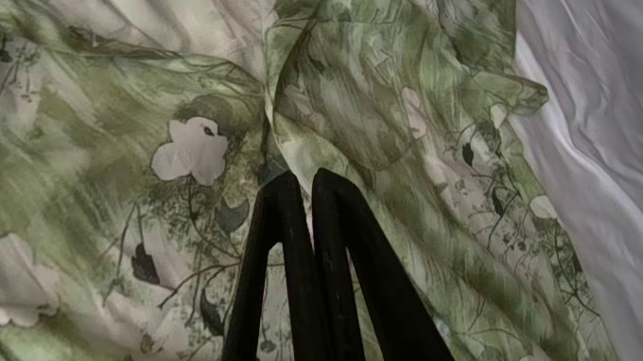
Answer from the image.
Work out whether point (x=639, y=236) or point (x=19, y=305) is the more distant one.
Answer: Point (x=639, y=236)
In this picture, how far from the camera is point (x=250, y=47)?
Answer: 38 centimeters
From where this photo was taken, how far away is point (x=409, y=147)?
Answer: 46 centimeters
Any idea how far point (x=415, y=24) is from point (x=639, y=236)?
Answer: 32 centimeters
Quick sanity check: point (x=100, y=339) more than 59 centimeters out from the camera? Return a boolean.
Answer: False
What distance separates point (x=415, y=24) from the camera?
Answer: 48 centimeters
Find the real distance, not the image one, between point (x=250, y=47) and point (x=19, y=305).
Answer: 21 centimeters
